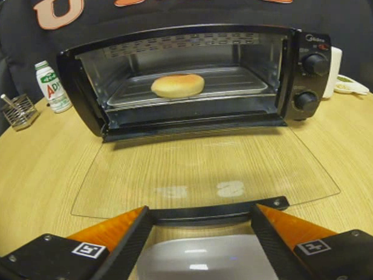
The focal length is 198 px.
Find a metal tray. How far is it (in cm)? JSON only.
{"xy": [231, 83], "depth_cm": 31.1}
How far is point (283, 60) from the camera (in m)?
0.229
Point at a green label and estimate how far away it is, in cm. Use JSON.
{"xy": [49, 78], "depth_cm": 41.4}
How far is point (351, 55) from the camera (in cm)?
76.0
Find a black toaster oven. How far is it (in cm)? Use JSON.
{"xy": [313, 47], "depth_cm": 20.4}
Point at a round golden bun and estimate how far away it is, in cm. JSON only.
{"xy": [177, 86], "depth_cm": 23.8}
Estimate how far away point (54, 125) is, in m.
0.422
